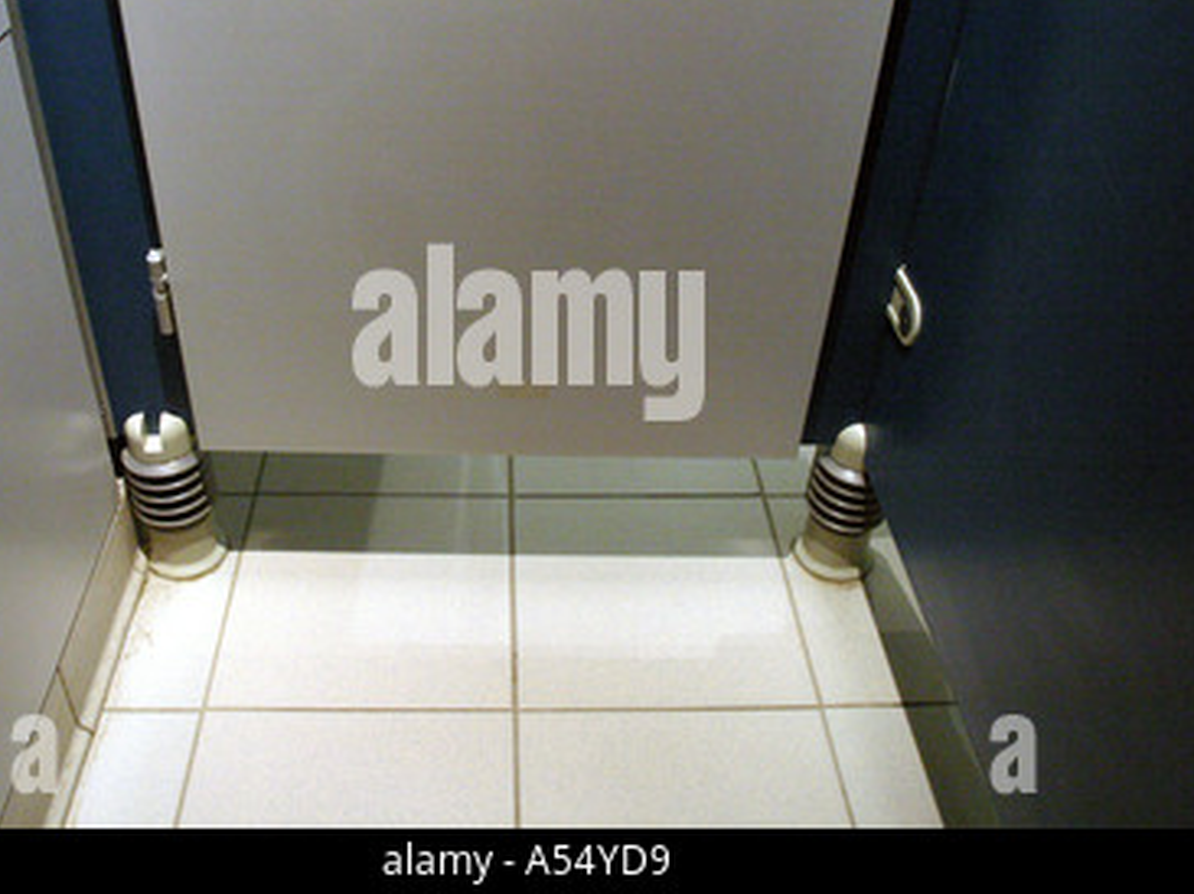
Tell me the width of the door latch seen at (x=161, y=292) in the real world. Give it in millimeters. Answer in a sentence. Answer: Measured across, the door latch seen at (x=161, y=292) comes to 18 millimeters.
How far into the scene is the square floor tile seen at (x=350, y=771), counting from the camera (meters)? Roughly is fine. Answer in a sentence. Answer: The square floor tile seen at (x=350, y=771) appears at a camera distance of 1.50 meters.
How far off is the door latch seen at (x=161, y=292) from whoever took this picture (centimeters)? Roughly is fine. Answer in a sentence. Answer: From the viewpoint of this photo, the door latch seen at (x=161, y=292) is 149 centimeters away.
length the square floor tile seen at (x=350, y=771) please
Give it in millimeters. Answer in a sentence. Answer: Measured end to end, the square floor tile seen at (x=350, y=771) is approximately 285 millimeters.
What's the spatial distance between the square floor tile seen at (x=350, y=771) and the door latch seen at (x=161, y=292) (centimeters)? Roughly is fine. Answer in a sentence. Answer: Going straight from the square floor tile seen at (x=350, y=771) to the door latch seen at (x=161, y=292) covers 46 centimeters.
